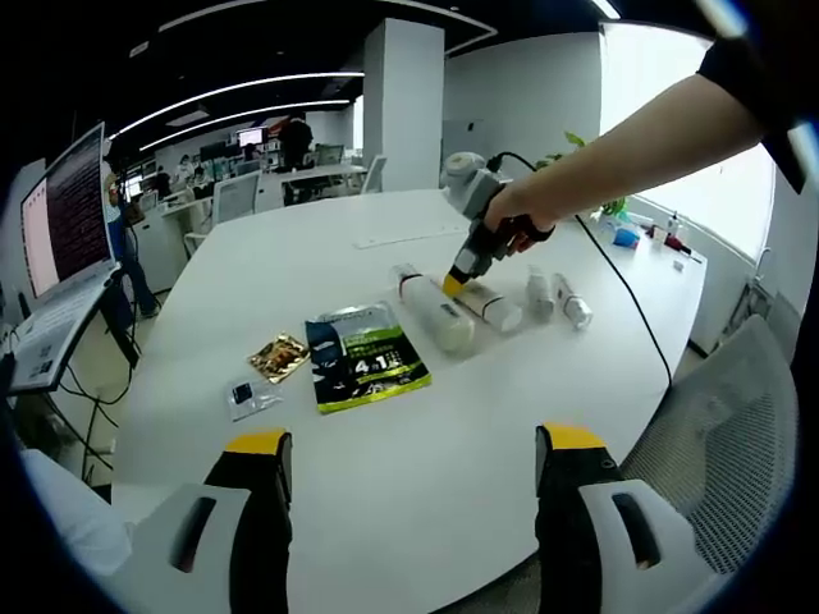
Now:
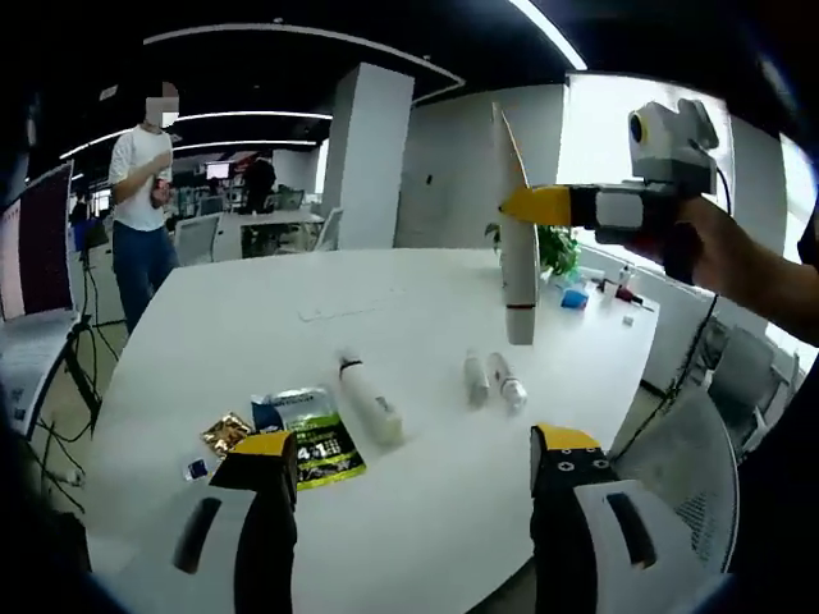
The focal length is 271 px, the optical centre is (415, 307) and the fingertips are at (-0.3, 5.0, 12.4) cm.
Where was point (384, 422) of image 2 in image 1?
[450, 331]
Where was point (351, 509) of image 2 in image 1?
[414, 424]
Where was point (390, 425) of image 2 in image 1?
[457, 333]
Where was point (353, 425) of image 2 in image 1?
[416, 336]
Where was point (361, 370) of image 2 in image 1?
[423, 282]
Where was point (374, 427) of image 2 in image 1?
[438, 337]
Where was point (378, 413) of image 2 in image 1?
[442, 323]
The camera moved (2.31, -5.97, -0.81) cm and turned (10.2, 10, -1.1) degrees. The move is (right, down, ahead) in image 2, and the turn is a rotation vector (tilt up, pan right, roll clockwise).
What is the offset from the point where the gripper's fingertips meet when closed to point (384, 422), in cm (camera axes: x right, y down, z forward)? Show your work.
In image 1: (450, 331)
Lens distortion: too large to triangulate
Depth by eye ≈ 29.4 cm
Right of the camera ≈ -3.6 cm
Down from the camera ≈ 13.5 cm
Offset = (right, down, depth) − fingertips = (-3.6, 13.5, 29.4) − (-0.3, 5.0, 12.4) = (-3.3, 8.5, 17.0) cm
Between the fingers? no
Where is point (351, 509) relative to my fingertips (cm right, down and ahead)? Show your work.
In image 1: (414, 424)
Lens distortion: too large to triangulate
Depth by eye ≈ 21.2 cm
Right of the camera ≈ -6.5 cm
Down from the camera ≈ 20.5 cm
Offset = (right, down, depth) − fingertips = (-6.5, 20.5, 21.2) − (-0.3, 5.0, 12.4) = (-6.2, 15.5, 8.8) cm
Between the fingers? no
